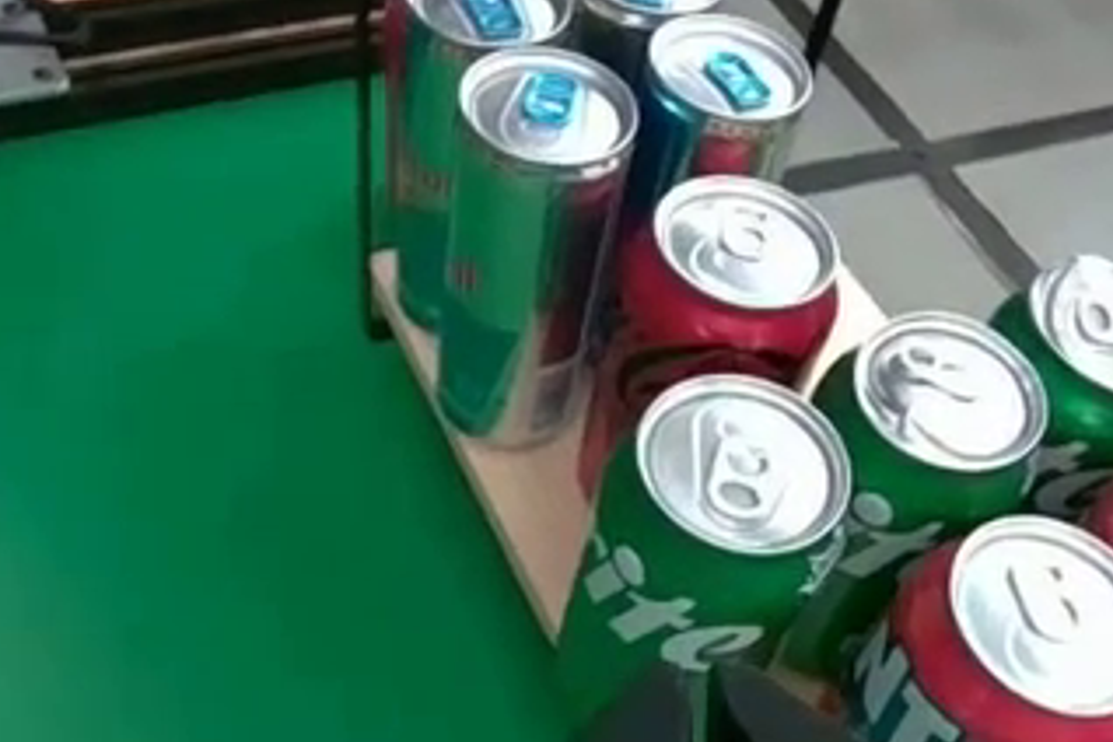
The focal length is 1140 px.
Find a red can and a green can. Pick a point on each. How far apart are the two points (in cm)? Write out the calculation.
Red can: pixel (729, 302), depth ≈ 31.2 cm
Green can: pixel (932, 397), depth ≈ 29.9 cm
Difference across the image ≈ 5.9 cm
Depth difference = 31.2 − 29.9 = 1.3 cm
Straight-line distance = √(difference across the image² + depth difference²) = √(5.9² + 1.3²) = 6.0 cm
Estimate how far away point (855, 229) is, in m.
1.821
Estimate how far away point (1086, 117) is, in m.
2.106
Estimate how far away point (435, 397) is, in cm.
43.3
